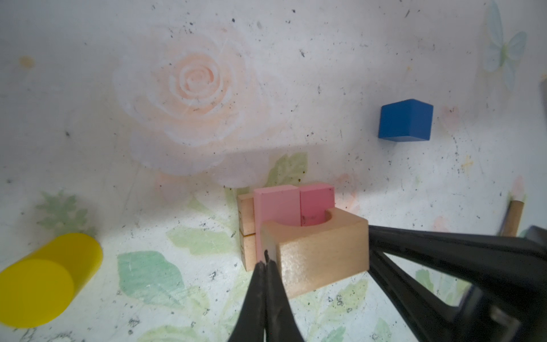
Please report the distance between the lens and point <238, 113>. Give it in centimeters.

14.3 centimeters.

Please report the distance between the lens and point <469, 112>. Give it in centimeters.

24.0 centimeters.

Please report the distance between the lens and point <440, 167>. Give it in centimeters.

22.7 centimeters.

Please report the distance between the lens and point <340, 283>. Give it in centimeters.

18.5 centimeters.

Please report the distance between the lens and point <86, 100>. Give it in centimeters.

11.3 centimeters.

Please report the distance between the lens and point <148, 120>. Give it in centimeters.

12.4 centimeters.

